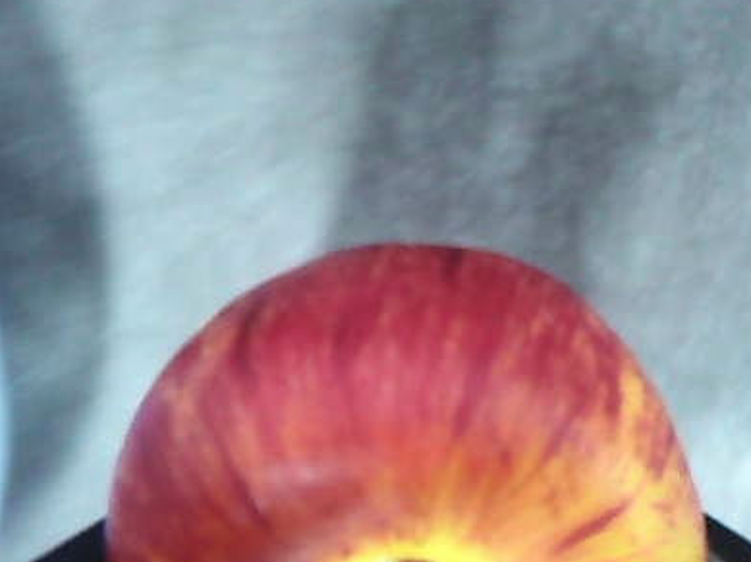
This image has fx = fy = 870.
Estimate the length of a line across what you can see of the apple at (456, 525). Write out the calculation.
Physical span: about 6.2 cm
Endpoints: (109, 525), (701, 525)
Span in the image = 701 - 109 = 592 px
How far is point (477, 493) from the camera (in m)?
0.081
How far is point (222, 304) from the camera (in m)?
0.160
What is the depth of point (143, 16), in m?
0.141
